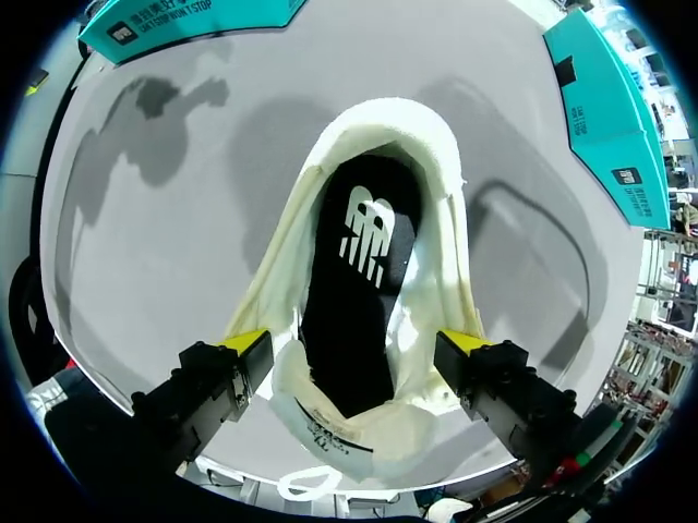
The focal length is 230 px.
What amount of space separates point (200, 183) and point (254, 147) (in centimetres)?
6.1

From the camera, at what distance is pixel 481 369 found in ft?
0.21

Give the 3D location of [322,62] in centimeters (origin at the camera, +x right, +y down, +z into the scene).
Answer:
(-3.1, -18.1, 16.6)

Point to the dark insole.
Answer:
(349, 274)

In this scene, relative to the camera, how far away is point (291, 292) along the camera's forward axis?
0.12 m

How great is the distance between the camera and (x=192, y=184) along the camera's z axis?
6.67 inches

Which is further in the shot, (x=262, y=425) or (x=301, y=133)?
(x=262, y=425)

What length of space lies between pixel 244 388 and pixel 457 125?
250 mm

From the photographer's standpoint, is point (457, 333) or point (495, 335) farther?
point (495, 335)

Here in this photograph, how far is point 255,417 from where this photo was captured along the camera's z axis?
19.7 centimetres

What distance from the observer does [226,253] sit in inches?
7.04

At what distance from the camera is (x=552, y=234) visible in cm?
20.3

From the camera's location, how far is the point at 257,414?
196 millimetres

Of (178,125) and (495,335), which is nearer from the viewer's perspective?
(178,125)

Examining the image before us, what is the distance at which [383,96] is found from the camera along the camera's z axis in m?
0.17

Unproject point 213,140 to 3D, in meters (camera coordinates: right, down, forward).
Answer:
(-0.130, -0.103, 0.167)

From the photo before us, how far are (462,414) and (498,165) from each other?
0.983ft

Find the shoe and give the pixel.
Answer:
(376, 114)

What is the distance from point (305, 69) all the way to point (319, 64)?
0.01 metres
